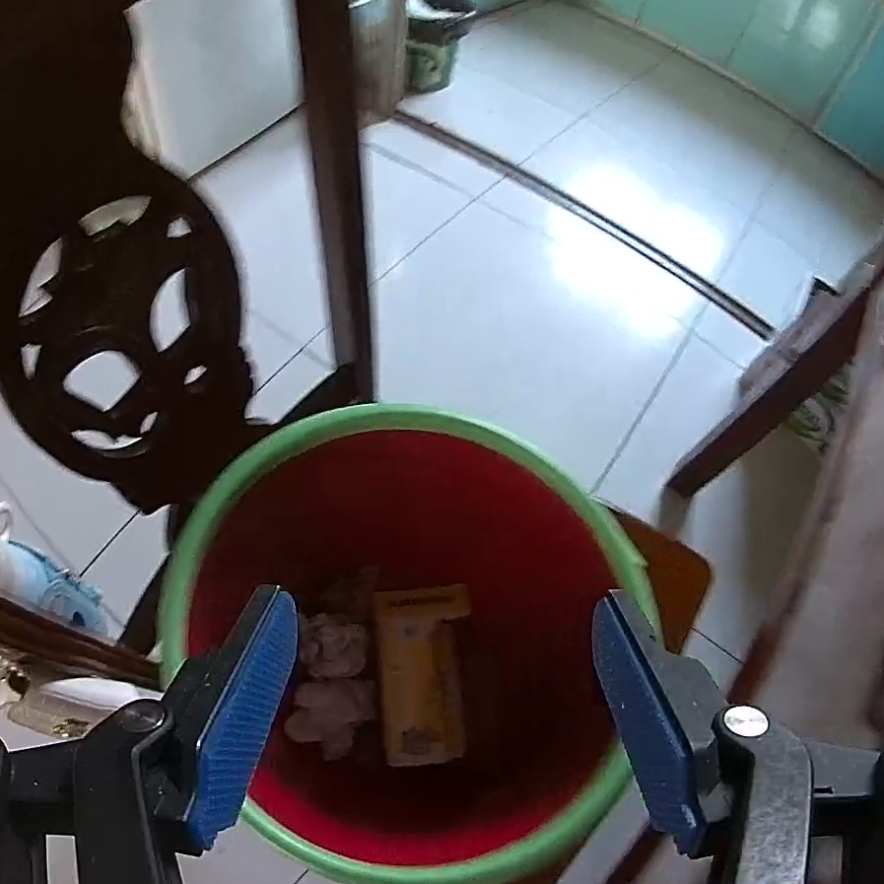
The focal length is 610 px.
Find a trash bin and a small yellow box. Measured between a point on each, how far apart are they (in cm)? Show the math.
Trash bin: at (437, 18), depth ≈ 136.9 cm
Small yellow box: at (421, 676), depth ≈ 43.9 cm
Gap across the image ≈ 133.2 cm
Depth gap = 136.9 - 43.9 = 93.0 cm
Total distance = √(gap across the image² + depth gap²) = √(133.2² + 93.0²) = 162.5 cm
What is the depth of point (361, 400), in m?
0.557
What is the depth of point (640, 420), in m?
1.138
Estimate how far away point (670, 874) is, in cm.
17.6
